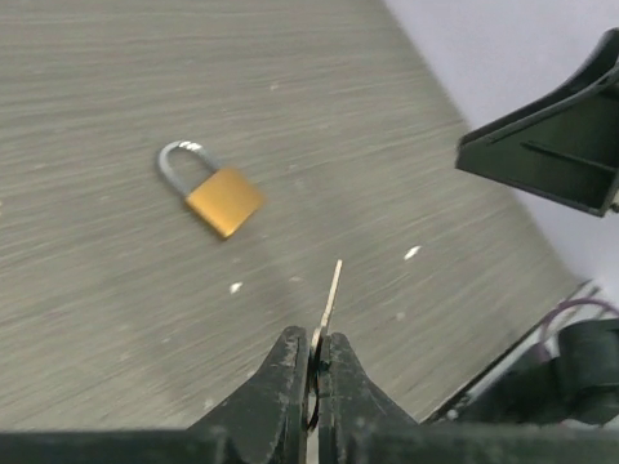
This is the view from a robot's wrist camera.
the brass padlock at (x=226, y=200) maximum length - 10.4 cm
